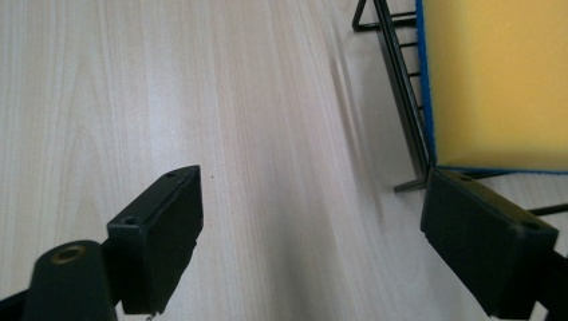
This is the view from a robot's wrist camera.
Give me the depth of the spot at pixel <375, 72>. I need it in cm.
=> 18.2 cm
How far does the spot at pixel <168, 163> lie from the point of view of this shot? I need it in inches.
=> 6.5 in
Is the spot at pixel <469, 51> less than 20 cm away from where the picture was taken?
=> Yes
